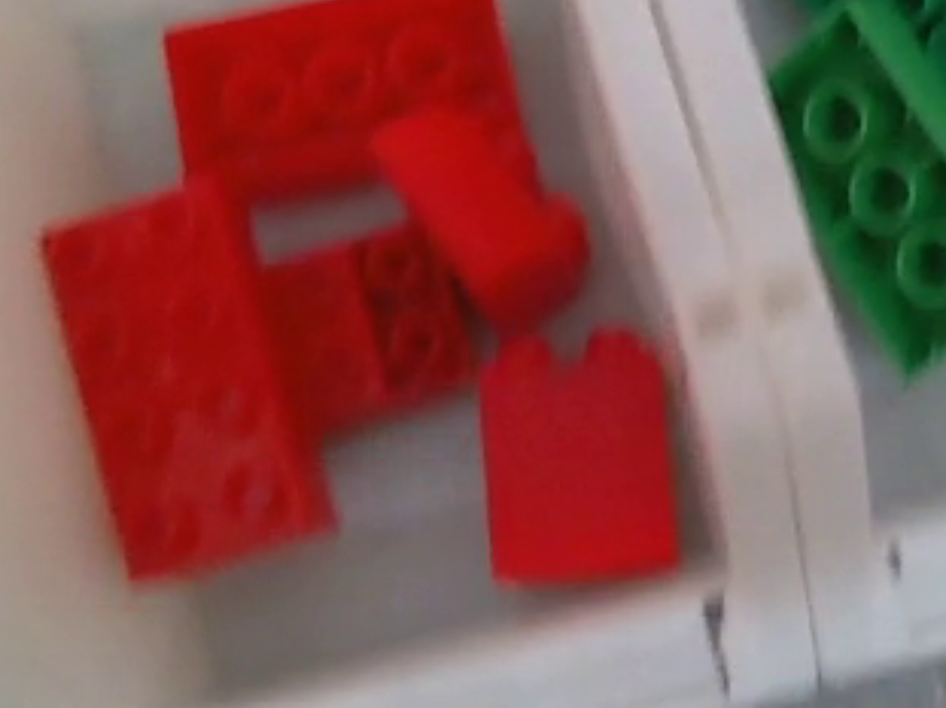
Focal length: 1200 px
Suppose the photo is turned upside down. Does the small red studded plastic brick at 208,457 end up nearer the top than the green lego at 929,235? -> yes
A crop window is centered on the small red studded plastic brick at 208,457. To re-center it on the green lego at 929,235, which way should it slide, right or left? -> right
